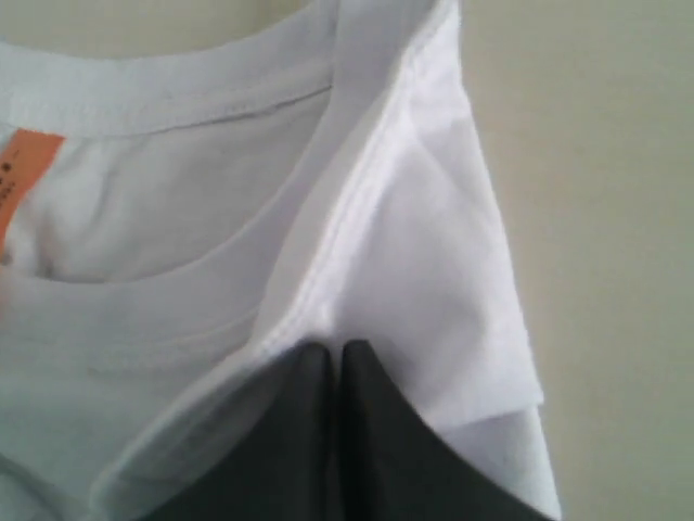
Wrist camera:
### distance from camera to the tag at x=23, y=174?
Maybe 14.7 centimetres.

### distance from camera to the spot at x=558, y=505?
Maybe 11.4 centimetres.

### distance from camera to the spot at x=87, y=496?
Maybe 12.9 centimetres.

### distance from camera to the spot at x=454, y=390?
Maybe 11.5 centimetres.

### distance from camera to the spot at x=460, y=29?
Maybe 14.4 centimetres.

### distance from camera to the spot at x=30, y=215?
Maybe 14.5 centimetres.

